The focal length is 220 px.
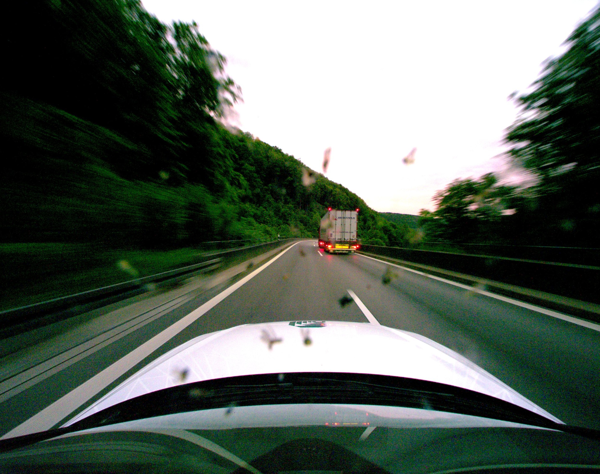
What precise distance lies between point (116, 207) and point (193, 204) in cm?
542

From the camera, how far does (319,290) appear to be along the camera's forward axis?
6.42 m

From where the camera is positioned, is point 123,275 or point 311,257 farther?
point 311,257

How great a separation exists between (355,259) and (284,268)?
6.35 metres

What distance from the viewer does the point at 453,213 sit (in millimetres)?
29405

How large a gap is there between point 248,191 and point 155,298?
214 feet

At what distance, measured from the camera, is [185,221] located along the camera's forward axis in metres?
11.3

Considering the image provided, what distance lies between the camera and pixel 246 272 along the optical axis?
921cm

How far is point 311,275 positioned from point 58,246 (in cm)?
731

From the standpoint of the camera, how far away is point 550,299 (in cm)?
482

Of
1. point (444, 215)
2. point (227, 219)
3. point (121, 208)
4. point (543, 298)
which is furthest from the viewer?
point (444, 215)

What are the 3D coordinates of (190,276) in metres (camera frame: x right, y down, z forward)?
(-3.03, 1.06, 5.96)

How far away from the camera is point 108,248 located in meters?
7.68

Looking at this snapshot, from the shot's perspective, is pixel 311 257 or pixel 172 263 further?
pixel 311 257

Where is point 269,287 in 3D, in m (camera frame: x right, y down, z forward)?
(-1.05, 1.53, 6.79)

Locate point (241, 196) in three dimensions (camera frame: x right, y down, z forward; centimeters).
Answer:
(-1688, -1043, 6024)

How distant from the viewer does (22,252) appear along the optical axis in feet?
15.6

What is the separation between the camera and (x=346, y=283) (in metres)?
7.37

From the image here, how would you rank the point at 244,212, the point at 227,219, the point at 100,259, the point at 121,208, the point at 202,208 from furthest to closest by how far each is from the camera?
the point at 244,212 → the point at 227,219 → the point at 202,208 → the point at 121,208 → the point at 100,259

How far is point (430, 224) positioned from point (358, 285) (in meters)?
27.6

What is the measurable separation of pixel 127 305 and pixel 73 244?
325 centimetres

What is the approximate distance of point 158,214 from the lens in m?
10.5

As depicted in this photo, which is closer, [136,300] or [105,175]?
[136,300]
